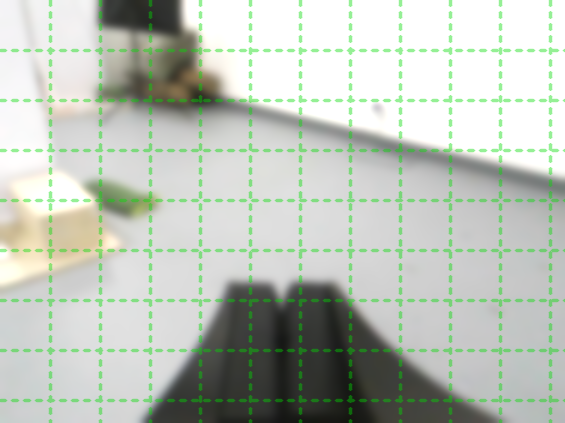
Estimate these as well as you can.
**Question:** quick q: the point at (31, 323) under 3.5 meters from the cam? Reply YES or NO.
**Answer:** YES

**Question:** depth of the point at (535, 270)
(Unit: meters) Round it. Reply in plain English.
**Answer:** That's 2.0 meters.

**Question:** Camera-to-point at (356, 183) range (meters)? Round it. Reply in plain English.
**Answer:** I'd say 2.9 meters.

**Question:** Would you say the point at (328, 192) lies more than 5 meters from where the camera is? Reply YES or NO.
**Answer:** NO

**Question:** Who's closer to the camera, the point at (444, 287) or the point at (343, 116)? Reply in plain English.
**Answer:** That would be the point at (444, 287).

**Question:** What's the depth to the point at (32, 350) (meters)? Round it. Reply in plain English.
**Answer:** Looks like 1.4 meters.

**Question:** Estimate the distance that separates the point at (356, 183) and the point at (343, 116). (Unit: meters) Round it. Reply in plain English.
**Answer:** 1.2 meters

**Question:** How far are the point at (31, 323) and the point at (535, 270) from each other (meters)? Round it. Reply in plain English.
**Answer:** About 2.0 meters apart.

